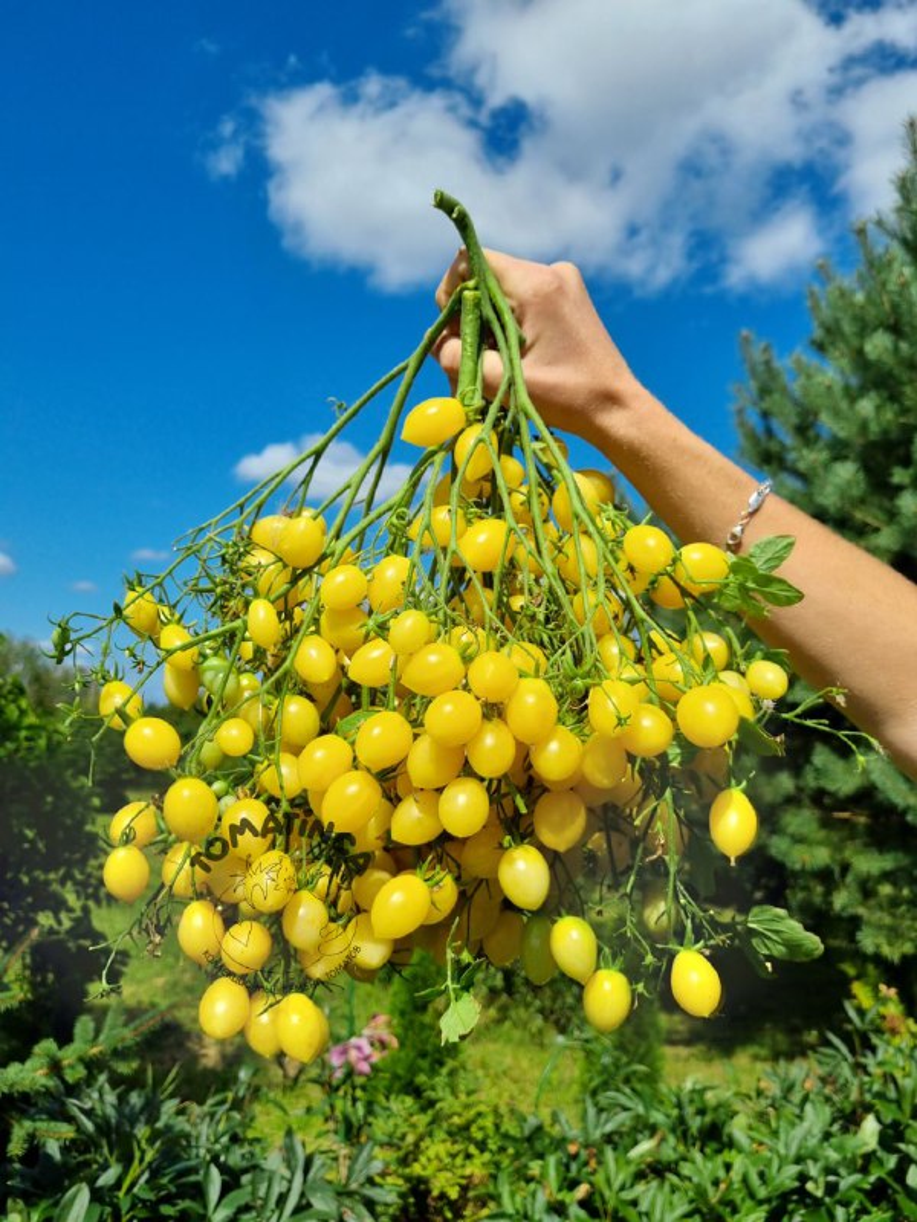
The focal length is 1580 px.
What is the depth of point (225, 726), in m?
0.731
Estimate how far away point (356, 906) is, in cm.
74.5
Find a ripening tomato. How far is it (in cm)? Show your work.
Position in the image: (537, 950)
Edges: (535, 914), (540, 984)
Apparent span = sqrt((540 - 535)**2 + (984 - 914)**2) = 70 px
Real span ~ 3.3 cm
Depth = focal length * real span / apparent span = 1580 * 3.3 / 70 = 74.5 cm
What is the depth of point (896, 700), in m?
1.059
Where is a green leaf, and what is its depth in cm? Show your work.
Position in the image: (781, 935)
Edges: (748, 917), (818, 955)
Apparent span = sqrt((818 - 748)**2 + (955 - 917)**2) = 80 px
Real span ~ 3.7 cm
Depth = focal length * real span / apparent span = 1580 * 3.7 / 80 = 73.1 cm
